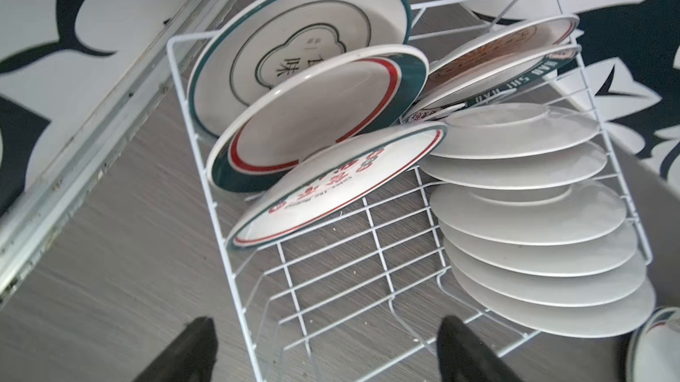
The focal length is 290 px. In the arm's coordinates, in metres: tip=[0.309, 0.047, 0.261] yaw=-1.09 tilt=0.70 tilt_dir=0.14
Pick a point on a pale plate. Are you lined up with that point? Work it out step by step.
Pale plate: pixel (380, 88)
Going straight down, the gripper lands at: (261, 261)
Gap right in the picture ≈ 0.088 m
Gap up in the picture ≈ 0.148 m
Picture right, in the arm's axes = (cos(yaw), sin(yaw)) = (cos(-1.09), sin(-1.09)) = (0.462, -0.887)
Picture up, in the arm's axes = (-sin(yaw), cos(yaw)) = (0.887, 0.462)
Move = gap right × picture right + gap up × picture up = 0.088 × (0.462, -0.887) + 0.148 × (0.887, 0.462) = (0.172, -0.010) m
New position = tip + move = (0.309, 0.047) + (0.172, -0.010) = (0.481, 0.037) m
Length of the move = √(0.172² + (-0.010)²) = 0.172 m
Lined up (within 0.02 m)? 0.172 ≥ 0.02, so no
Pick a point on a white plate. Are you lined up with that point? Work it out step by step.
White plate: pixel (576, 212)
Going straight down, the gripper lands at: (261, 261)
Gap right in the picture ≈ 0.270 m
Gap up in the picture ≈ 0.045 m
Picture right, in the arm's axes = (cos(yaw), sin(yaw)) = (cos(-1.09), sin(-1.09)) = (0.462, -0.887)
Picture up, in the arm's axes = (-sin(yaw), cos(yaw)) = (0.887, 0.462)
Move = gap right × picture right + gap up × picture up = 0.270 × (0.462, -0.887) + 0.045 × (0.887, 0.462) = (0.165, -0.219) m
New position = tip + move = (0.309, 0.047) + (0.165, -0.219) = (0.474, -0.172) m
Length of the move = √(0.165² + (-0.219)²) = 0.274 m
Lined up (within 0.02 m)? 0.274 ≥ 0.02, so no
